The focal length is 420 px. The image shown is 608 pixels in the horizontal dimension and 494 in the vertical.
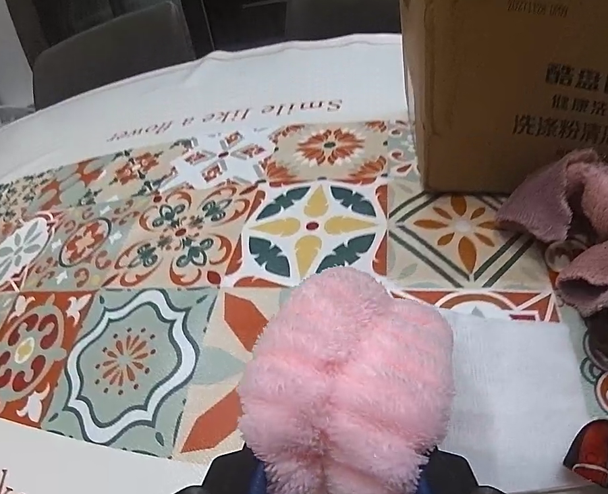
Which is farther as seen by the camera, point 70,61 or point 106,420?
point 70,61

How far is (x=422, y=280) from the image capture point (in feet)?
0.69

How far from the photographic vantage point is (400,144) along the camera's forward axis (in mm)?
315

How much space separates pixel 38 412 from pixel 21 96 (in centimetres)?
203.7

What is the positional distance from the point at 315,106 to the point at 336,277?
0.31 meters

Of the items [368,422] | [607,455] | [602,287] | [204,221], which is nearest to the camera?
[368,422]

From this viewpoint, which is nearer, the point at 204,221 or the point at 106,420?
the point at 106,420

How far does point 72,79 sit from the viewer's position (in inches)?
27.49

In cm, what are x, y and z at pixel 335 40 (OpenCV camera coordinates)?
(4.0, -30.9, 56.2)

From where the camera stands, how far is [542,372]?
0.16 metres

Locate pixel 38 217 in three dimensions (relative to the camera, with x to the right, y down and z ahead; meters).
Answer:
(-0.263, -0.040, 0.351)

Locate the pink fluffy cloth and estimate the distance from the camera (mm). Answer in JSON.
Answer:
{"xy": [343, 389], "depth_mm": 93}

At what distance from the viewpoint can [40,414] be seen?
0.19 m

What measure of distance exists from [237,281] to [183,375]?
6.3 centimetres

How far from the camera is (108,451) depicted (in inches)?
6.60

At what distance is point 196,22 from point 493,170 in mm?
1556

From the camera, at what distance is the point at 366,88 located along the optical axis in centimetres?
41.1

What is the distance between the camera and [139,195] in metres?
0.33
